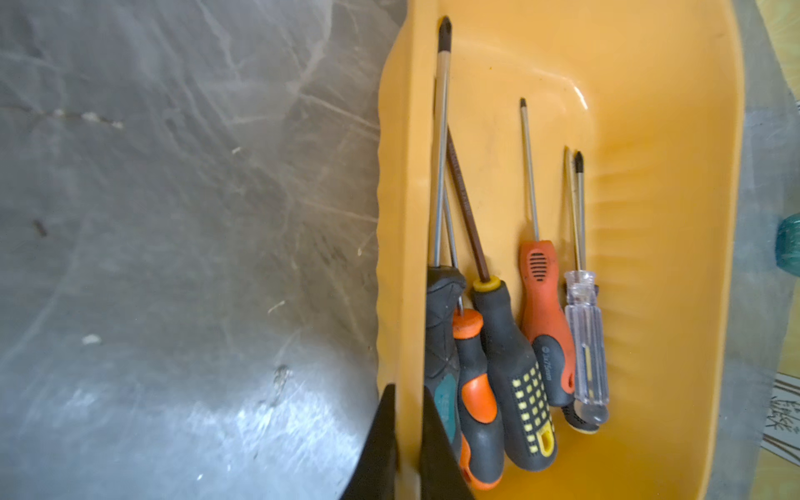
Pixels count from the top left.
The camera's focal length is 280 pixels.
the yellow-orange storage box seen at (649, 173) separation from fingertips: 17.0 cm
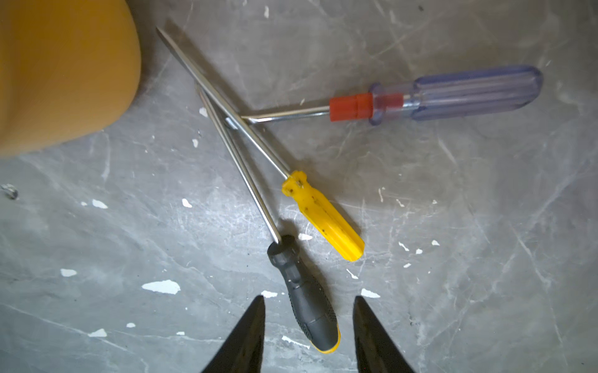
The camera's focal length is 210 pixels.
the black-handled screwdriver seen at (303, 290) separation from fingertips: 4.3 cm
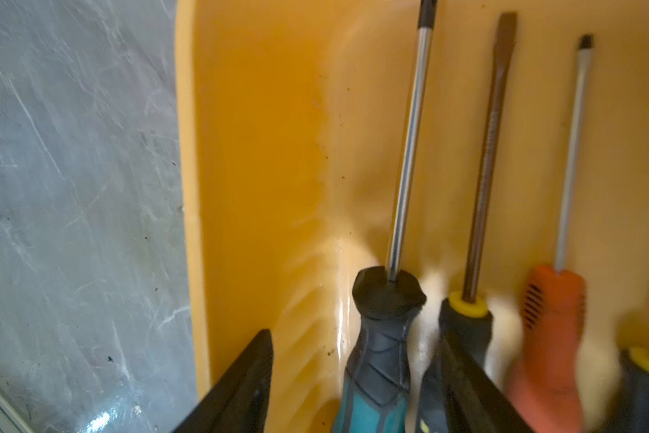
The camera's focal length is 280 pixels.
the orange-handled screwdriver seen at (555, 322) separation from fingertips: 7.5 cm
